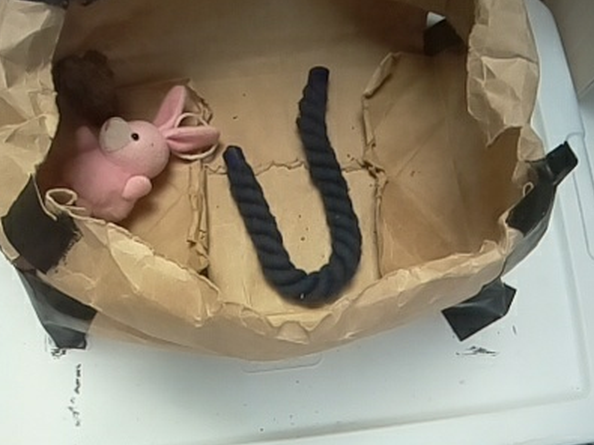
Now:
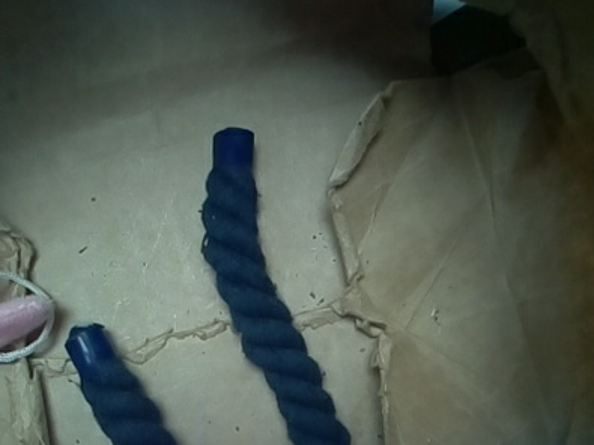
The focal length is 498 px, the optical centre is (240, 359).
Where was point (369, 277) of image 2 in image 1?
[378, 146]
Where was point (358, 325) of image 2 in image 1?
[370, 170]
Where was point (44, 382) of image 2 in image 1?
[206, 175]
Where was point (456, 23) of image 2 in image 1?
[437, 29]
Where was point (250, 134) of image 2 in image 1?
[328, 71]
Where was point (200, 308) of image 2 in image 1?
[289, 154]
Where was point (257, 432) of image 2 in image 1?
[310, 218]
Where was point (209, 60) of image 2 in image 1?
[312, 36]
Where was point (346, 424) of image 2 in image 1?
[357, 214]
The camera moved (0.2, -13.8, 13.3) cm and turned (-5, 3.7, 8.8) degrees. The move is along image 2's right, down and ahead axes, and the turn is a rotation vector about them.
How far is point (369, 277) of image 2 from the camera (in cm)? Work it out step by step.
Match in image 1: (378, 146)
Lens distortion: small
With the camera's turn undone = (378, 146) rotated by (5, -3.7, -8.8) degrees = (311, 79)
Parallax in y = 79 - 277 = -198 px
Pixels from centre = 79 - 359 = -280 px
Depth = (focal length * move down - pixels from centre * move ahead) / parallax = (498 * (-13.8) - (-280) * 13.3) / (-198) = (-6872.4 - (-3724)) / (-198) = -3148.4 / (-198) = 15.9 cm
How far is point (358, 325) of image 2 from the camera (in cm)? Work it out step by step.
Match in image 1: (370, 170)
Lens distortion: small
With the camera's turn undone = (370, 170) rotated by (5, -3.7, -8.8) degrees = (306, 105)
Parallax in y = 105 - 325 = -220 px
Pixels from centre = 105 - 359 = -254 px
Depth = (focal length * move down - pixels from centre * move ahead) / parallax = (498 * (-13.8) - (-254) * 13.3) / (-220) = (-6872.4 - (-3378.2)) / (-220) = -3494.2 / (-220) = 15.9 cm
